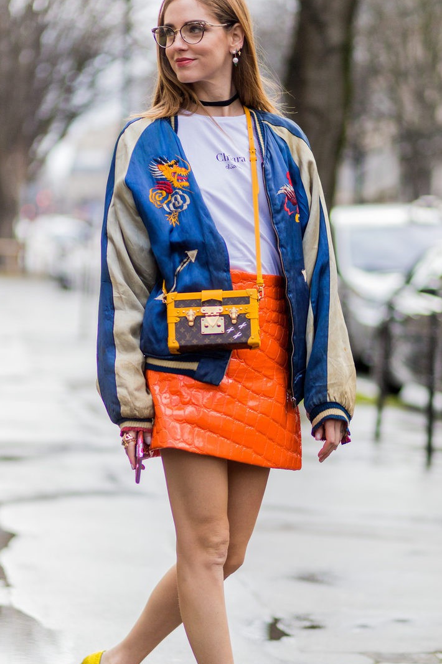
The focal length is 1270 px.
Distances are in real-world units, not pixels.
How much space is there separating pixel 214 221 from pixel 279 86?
576mm

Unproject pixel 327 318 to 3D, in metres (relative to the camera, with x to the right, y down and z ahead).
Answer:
(0.27, -0.03, 3.27)

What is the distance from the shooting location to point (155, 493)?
711 cm

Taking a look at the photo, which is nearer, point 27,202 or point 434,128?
point 434,128

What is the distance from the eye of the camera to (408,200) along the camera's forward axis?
4776cm

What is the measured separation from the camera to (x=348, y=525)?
6572 millimetres

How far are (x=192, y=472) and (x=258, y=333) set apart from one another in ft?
1.25

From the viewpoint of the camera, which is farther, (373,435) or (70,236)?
(70,236)

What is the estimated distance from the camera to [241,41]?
3.35 m

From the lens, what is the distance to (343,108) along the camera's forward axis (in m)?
10.8

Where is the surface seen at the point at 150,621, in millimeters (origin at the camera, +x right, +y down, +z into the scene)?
(-188, 776, 3394)

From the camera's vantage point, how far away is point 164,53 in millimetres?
3358

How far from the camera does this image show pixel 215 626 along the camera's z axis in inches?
125

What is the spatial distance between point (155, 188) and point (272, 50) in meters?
39.0

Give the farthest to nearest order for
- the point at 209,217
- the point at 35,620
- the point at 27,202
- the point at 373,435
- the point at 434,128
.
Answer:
the point at 27,202
the point at 434,128
the point at 373,435
the point at 35,620
the point at 209,217

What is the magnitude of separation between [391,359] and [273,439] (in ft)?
28.2

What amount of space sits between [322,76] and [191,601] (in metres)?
7.93

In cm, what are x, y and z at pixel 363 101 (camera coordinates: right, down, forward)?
(492, -795, 4427)

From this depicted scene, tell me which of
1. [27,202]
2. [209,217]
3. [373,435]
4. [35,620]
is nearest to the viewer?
[209,217]

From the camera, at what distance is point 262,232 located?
323 centimetres

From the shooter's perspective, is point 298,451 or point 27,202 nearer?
point 298,451

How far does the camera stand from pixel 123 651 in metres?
3.45

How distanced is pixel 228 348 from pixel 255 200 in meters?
0.38
